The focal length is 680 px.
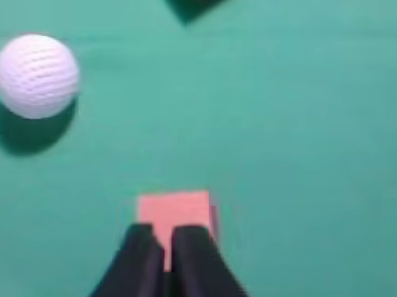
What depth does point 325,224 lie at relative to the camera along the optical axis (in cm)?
31.4

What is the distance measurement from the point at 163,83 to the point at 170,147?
0.034 metres

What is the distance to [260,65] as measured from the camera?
0.337m

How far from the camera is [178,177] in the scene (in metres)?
0.328

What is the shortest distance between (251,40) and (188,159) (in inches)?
2.70

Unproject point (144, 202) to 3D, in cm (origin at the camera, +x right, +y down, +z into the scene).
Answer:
(-2.4, 2.3, 29.8)

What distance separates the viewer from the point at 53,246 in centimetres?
32.7

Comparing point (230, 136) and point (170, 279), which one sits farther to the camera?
point (230, 136)

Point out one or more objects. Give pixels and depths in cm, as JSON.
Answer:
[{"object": "ball", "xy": [36, 75], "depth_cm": 31.0}]

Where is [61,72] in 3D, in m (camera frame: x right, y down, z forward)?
(-0.064, -0.035, 0.313)

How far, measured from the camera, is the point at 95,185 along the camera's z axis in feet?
1.089

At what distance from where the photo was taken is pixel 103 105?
1.124 ft

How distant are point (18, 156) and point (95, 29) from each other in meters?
0.077

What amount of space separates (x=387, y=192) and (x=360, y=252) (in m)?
0.030

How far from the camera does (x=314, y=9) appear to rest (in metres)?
0.341

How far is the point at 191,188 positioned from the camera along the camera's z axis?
32.5 cm

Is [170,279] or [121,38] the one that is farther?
[121,38]

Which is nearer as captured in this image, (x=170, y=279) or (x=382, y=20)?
(x=170, y=279)
